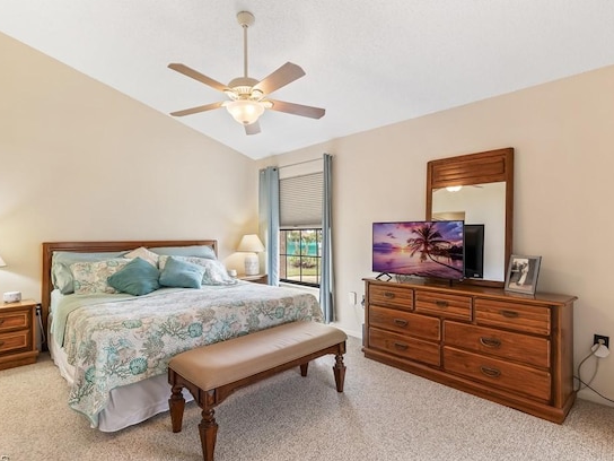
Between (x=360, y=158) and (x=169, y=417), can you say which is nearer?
(x=169, y=417)

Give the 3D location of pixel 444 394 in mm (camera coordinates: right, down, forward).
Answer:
(1092, 1314, 2769)

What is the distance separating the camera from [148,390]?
2330 mm

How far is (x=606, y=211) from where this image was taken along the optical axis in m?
2.63

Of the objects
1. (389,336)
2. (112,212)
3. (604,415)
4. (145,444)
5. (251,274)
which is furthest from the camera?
(251,274)

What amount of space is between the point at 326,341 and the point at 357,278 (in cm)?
170

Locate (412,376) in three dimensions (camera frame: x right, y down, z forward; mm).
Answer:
(945, 1317, 3106)

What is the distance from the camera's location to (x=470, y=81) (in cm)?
300

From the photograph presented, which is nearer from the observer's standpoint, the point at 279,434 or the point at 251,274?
the point at 279,434

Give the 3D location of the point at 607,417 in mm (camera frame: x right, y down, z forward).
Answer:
(2104, 1311, 2478)

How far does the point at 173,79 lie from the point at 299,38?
1657 mm

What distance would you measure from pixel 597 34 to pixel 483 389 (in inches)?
103

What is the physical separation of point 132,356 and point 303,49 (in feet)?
8.76

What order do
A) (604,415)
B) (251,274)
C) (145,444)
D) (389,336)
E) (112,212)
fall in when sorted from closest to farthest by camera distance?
(145,444) → (604,415) → (389,336) → (112,212) → (251,274)

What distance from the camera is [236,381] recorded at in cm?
204

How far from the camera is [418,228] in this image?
3.33m

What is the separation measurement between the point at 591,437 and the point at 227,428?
233 centimetres

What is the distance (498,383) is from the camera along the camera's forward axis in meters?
2.66

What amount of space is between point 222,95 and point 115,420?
10.5ft

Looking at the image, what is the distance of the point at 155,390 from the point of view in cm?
237

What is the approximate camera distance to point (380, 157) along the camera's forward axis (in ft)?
13.1

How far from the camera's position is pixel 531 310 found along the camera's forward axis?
2522 mm

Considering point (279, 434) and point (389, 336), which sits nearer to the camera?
point (279, 434)
